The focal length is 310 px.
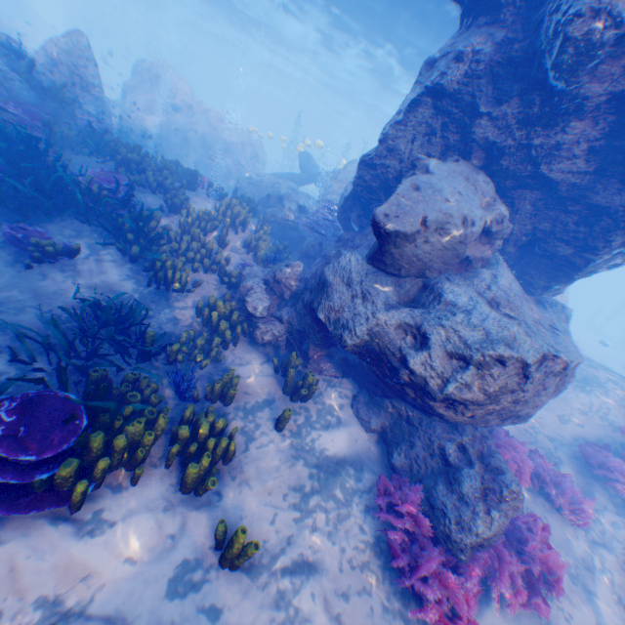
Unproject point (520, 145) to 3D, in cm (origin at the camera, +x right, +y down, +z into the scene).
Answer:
(418, -336, 630)

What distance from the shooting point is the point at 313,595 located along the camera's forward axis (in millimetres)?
3854

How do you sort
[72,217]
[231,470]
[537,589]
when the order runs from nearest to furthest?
[231,470] < [537,589] < [72,217]

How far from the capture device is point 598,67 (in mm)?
4957

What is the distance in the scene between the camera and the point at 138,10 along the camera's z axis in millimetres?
51938

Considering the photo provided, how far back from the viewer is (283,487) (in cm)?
492

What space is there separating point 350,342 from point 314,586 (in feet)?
11.0

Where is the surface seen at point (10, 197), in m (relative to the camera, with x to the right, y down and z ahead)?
(-6.52, -2.48, 6.75)

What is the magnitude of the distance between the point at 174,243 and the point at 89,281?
2150mm

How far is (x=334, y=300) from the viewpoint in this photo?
582cm

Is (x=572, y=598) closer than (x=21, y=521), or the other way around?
(x=21, y=521)

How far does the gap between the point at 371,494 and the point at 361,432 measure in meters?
1.23

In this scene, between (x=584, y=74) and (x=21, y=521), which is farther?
(x=584, y=74)

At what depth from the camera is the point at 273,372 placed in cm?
689

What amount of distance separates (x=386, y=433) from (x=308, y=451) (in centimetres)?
176

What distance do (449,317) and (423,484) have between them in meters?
2.93

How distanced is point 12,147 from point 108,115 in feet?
34.7

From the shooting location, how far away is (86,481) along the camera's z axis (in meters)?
3.47

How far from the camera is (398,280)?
5980 mm

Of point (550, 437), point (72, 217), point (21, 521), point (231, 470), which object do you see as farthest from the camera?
point (550, 437)

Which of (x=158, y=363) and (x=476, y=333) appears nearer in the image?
(x=476, y=333)

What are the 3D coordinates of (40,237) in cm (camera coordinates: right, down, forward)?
(-537, -147, 617)

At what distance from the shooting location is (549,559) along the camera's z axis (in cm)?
565
